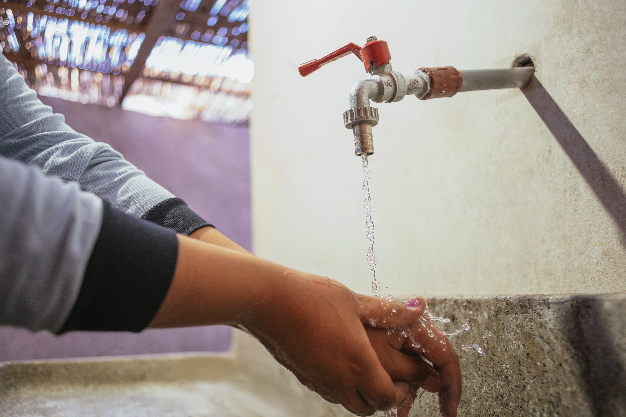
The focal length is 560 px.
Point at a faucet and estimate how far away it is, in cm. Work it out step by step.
Pixel: (408, 85)
Opposite edges: (300, 74), (532, 72)
Span in the image = sqrt((532 - 300)^2 + (74 - 72)^2) = 232 px
Actual span: about 21.1 cm
Distance from the camera = focal length * actual span / span in the image = 560 * 21.1 / 232 = 50.9 cm
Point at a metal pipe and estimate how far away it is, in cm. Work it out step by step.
Pixel: (496, 78)
Opposite edges: (462, 81), (532, 75)
Span in the image = sqrt((532 - 462)^2 + (81 - 75)^2) = 70 px
Actual span: about 6.6 cm
Distance from the camera = focal length * actual span / span in the image = 560 * 6.6 / 70 = 52.8 cm
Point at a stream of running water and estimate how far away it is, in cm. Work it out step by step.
Pixel: (368, 225)
Opposite edges: (363, 154), (375, 295)
Span in the image = sqrt((375 - 363)^2 + (295 - 154)^2) = 142 px
Actual span: about 13.9 cm
Distance from the camera = focal length * actual span / span in the image = 560 * 13.9 / 142 = 54.8 cm
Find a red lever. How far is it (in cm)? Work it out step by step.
Pixel: (363, 54)
Opposite edges: (298, 67), (389, 49)
Span in the image = sqrt((389 - 298)^2 + (67 - 49)^2) = 93 px
Actual span: about 8.6 cm
Distance from the camera = focal length * actual span / span in the image = 560 * 8.6 / 93 = 51.8 cm
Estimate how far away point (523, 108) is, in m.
0.563
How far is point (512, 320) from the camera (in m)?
0.417
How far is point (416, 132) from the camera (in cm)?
72.1
